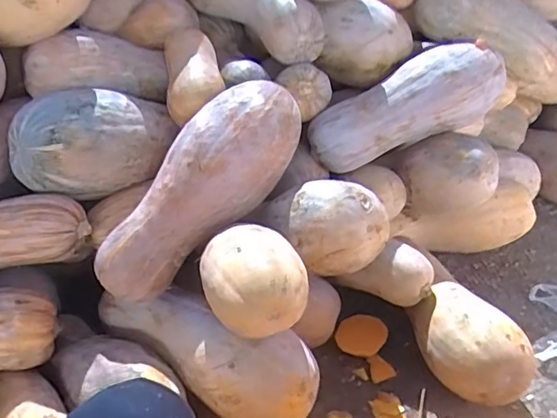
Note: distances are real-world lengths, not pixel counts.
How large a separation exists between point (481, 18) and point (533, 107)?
1.384ft

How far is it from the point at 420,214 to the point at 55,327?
0.77 m

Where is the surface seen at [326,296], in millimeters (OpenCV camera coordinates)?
(87, 158, 1002)

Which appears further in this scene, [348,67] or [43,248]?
[348,67]

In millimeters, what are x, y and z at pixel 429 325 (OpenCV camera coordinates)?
(264, 204, 967)

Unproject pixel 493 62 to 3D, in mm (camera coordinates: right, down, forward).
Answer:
(445, -304, 1146)

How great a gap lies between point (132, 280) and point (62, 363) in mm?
182

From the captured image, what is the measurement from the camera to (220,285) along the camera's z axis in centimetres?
76.4

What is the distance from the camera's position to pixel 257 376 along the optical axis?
0.81 m

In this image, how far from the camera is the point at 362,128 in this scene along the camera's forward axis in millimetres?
1108

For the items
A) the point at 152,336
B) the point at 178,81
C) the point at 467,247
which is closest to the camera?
the point at 152,336

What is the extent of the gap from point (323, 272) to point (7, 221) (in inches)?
19.89

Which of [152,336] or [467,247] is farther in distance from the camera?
[467,247]

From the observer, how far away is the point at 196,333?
0.88 m

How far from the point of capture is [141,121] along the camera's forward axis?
3.316 ft

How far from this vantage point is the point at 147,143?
1003 mm

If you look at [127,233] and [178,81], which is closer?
[127,233]

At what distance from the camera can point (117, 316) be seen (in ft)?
3.14

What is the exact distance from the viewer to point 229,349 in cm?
83.2

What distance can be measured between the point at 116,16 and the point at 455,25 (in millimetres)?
757

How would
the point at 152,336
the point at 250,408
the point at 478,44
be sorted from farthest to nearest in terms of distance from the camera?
1. the point at 478,44
2. the point at 152,336
3. the point at 250,408

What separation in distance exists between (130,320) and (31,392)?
18.3 cm

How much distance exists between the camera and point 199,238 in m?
0.92
